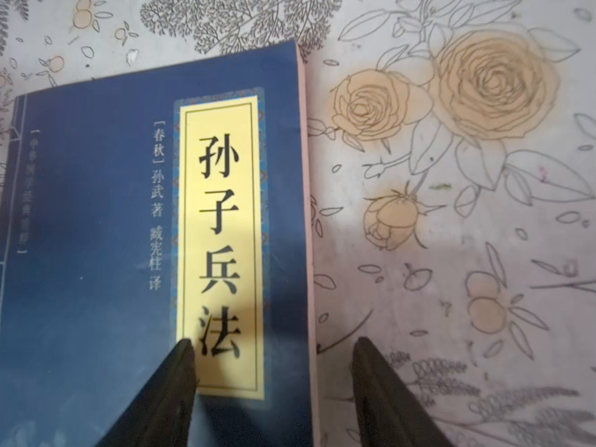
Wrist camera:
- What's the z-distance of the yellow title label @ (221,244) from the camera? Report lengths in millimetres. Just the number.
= 100
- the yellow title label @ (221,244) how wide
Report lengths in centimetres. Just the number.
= 3.0
